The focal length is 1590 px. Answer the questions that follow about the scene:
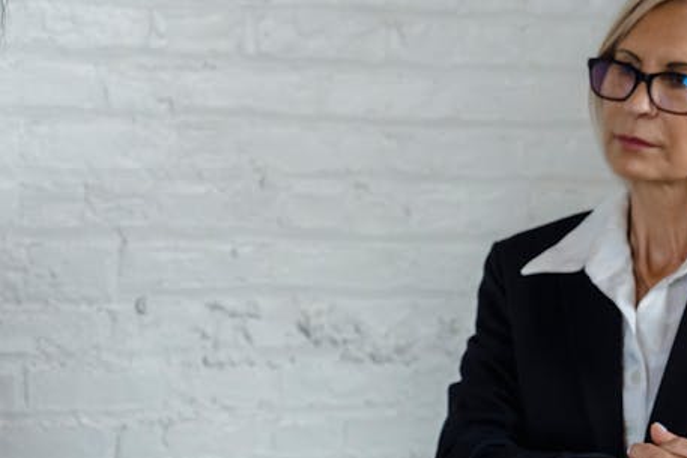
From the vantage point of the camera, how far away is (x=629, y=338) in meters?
2.08

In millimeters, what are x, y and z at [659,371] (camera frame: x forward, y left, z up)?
(2080, -402, -182)

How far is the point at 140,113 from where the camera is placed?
256 cm

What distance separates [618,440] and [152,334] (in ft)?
2.84

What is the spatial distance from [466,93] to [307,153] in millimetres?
323

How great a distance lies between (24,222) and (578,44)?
1.06m

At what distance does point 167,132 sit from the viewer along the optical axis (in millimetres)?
2583

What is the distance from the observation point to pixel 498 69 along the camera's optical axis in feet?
9.34

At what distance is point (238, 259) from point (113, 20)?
17.8 inches

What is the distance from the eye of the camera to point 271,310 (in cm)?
269

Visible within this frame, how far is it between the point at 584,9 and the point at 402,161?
1.48 ft

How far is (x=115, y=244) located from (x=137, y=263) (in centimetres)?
5

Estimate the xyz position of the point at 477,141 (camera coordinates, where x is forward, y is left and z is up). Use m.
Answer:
(2.84, -0.24, 0.15)

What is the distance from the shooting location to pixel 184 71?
2587mm

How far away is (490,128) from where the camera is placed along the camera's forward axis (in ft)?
9.34

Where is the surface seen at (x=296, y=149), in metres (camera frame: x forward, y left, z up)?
(2.69, 0.08, 0.14)

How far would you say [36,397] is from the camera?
2.52 m

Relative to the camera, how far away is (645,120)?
7.02 feet
